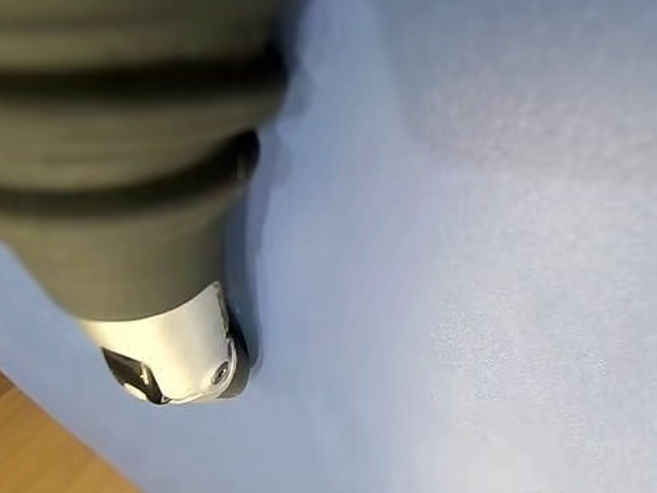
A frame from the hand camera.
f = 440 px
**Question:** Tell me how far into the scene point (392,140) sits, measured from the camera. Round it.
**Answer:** 7 cm

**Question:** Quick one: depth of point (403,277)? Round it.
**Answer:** 9 cm

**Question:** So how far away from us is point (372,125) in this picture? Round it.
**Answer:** 7 cm

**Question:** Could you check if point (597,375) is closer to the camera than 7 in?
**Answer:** Yes

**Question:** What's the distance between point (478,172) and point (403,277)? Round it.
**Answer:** 3 cm

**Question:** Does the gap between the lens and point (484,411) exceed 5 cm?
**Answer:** Yes

